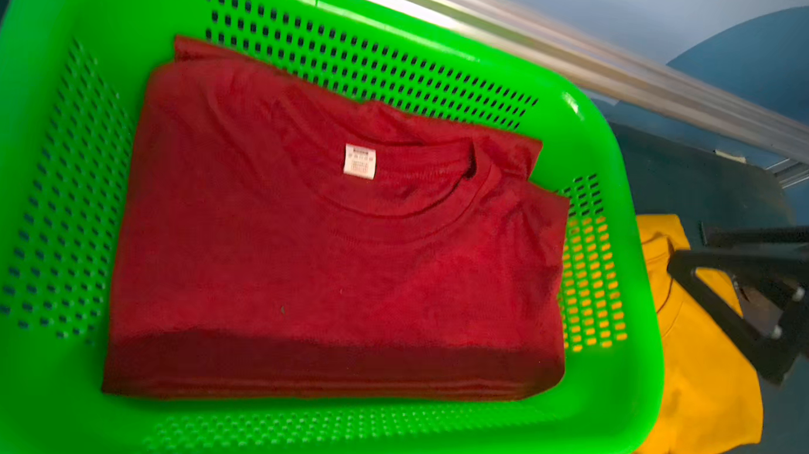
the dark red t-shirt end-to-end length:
0.299 m
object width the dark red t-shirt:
0.190 m
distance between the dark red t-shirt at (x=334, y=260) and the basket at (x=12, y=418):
0.156 m
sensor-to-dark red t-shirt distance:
0.259 m
